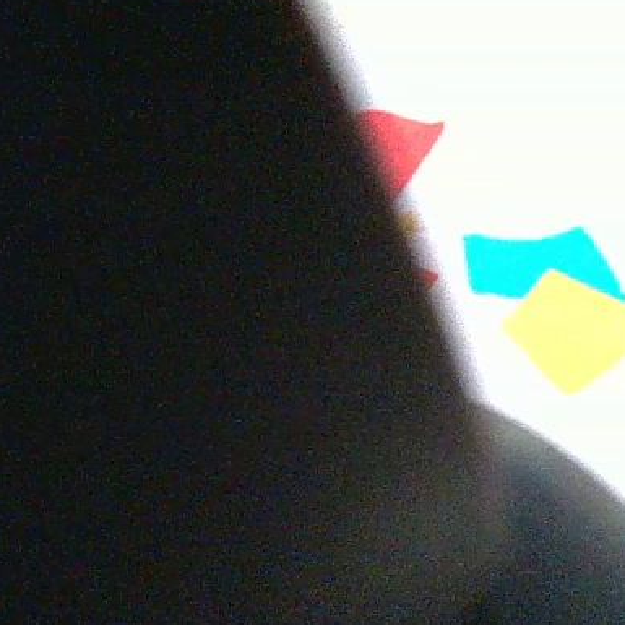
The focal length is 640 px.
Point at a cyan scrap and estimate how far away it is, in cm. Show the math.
Pixel: (539, 260)
Opposite edges: (466, 261), (607, 263)
Size in pixels = sqrt((607 - 466)**2 + (263 - 261)**2) = 141 px
Real size ~ 6.5 cm
Depth = focal length * real size / size in pixels = 640 * 6.5 / 141 = 29.5 cm
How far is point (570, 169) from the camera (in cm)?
33.1
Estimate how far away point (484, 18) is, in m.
0.404
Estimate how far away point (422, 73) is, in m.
0.396
